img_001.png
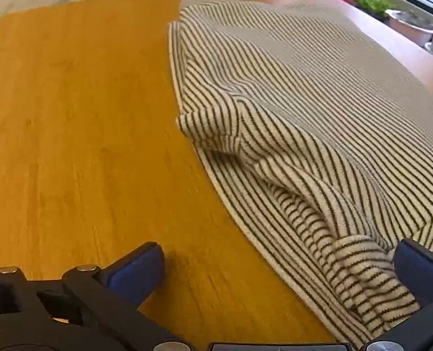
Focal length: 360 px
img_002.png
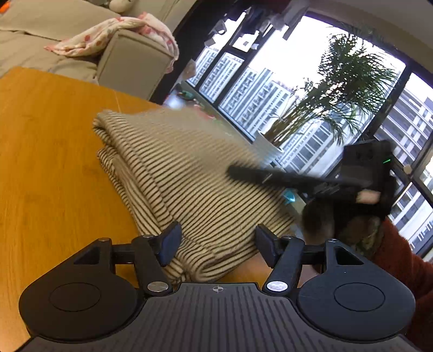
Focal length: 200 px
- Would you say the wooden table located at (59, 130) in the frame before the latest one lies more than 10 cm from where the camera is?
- yes
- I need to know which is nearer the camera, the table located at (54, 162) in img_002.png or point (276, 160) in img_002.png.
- The table located at (54, 162) in img_002.png, I think.
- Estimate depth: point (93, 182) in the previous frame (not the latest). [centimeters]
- Roughly 19.6 cm from the viewpoint.
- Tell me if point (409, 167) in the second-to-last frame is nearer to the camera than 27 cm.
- yes
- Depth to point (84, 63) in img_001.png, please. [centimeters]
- I'd say 30.1 cm.
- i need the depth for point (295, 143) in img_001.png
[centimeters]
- The camera is 17.4 cm from point (295, 143) in img_001.png.
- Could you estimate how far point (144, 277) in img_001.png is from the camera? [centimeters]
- About 12.7 cm.
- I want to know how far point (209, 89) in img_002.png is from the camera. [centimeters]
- That's 321.4 cm.
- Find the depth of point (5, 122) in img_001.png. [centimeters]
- Somewhere near 23.4 cm.
